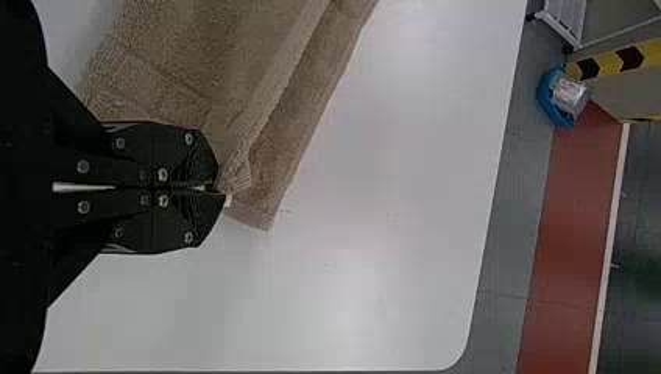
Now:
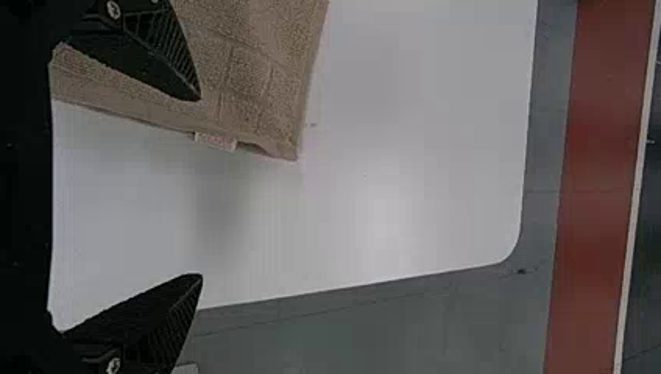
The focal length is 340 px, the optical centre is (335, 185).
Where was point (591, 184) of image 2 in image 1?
[557, 298]
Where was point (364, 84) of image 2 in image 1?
[342, 183]
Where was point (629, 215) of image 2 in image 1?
[592, 336]
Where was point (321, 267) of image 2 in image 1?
[269, 347]
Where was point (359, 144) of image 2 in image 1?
[328, 234]
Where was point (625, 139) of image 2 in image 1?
[592, 259]
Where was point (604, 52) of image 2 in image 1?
[575, 175]
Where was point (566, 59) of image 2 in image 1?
[542, 176]
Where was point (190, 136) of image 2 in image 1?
moved
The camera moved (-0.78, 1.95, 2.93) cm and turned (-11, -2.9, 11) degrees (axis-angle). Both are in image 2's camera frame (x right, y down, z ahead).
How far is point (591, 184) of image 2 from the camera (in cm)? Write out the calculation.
In image 1: (557, 298)
Lens distortion: small
Without the rotation = (557, 298) rotated by (11, 2.9, -11) degrees = (586, 187)
Disparity in x = 586 - 591 = -5 px, too small to triangulate
Estimated depth ~ 199.9 cm
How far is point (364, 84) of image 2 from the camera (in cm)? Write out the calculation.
In image 1: (342, 183)
Lens distortion: small
Without the rotation = (342, 183) rotated by (11, 2.9, -11) degrees = (353, 114)
Disparity in y = 114 - 84 = 30 px
Pixels from centre = 114 - 185 = -71 px
Depth = (focal length * move down - pixels from centre * move ahead) / disparity = (340 * 1.95 - (-71) * 2.93) / 30 = (663 - (-208.03)) / 30 = 871.03 / 30 = 29.0 cm
